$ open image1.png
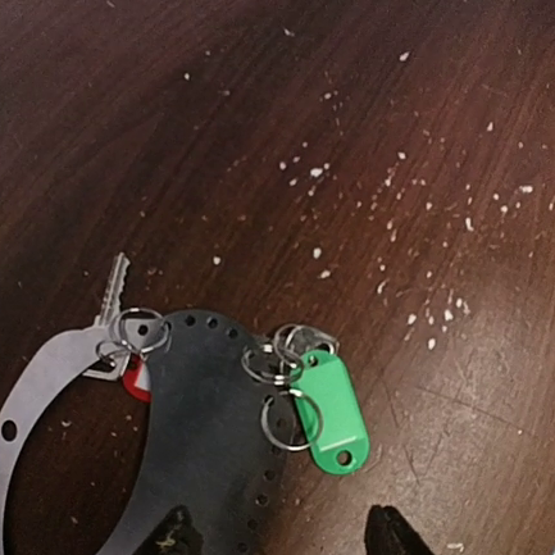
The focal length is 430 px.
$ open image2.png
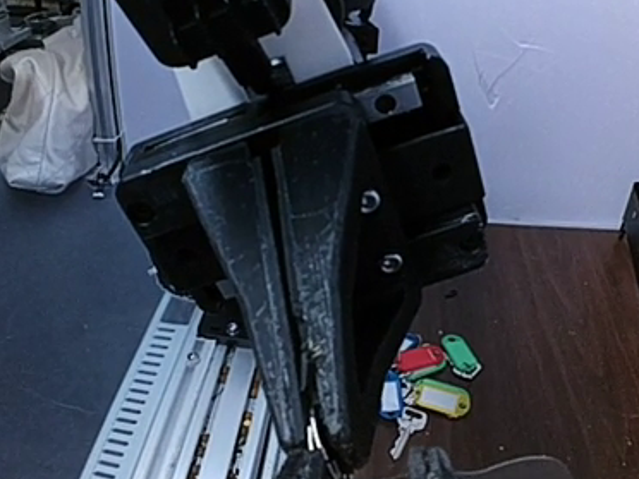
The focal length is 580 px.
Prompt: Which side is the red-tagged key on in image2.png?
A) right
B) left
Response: A)

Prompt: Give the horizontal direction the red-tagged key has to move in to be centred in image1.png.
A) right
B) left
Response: A)

